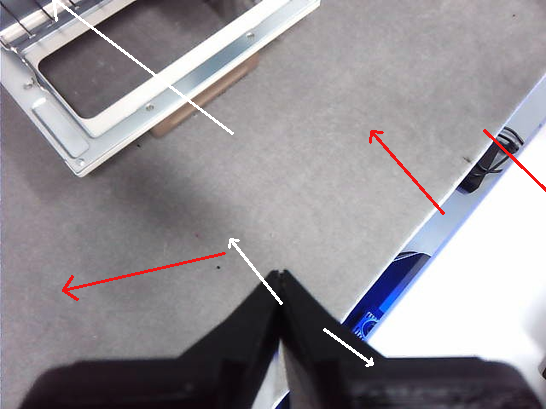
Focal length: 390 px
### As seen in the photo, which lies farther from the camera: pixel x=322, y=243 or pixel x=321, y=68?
pixel x=321, y=68

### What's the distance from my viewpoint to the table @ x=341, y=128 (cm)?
40.2

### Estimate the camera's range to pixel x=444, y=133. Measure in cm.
40.4

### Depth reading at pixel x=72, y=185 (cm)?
37.2

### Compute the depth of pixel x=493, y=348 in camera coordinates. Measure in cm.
33.8

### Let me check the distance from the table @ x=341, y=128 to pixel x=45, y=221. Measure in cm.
29.9

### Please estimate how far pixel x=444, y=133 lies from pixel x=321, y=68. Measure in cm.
14.8

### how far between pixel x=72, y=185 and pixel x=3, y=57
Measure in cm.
13.8

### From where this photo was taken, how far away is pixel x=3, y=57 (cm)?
36.7

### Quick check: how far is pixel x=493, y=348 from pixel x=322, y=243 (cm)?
17.3

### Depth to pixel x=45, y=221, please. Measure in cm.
35.9

